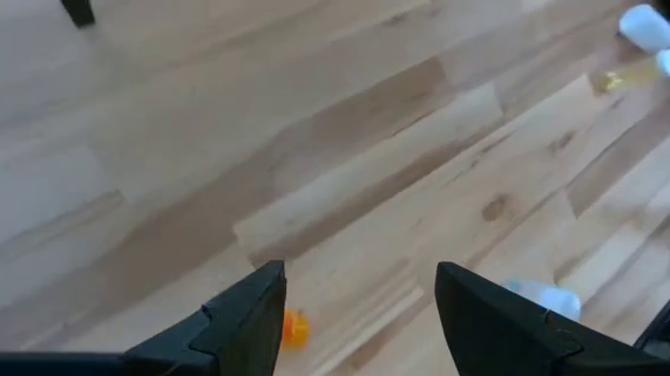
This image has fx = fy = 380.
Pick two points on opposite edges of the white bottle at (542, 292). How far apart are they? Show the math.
Real span: about 6.7 cm
Edge pixels: (513, 279), (580, 309)
Span in pixels = sqrt((580 - 513)^2 + (309 - 279)^2) = 73 px
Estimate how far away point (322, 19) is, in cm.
29.4
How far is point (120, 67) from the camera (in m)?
0.237
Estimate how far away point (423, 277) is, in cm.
32.9
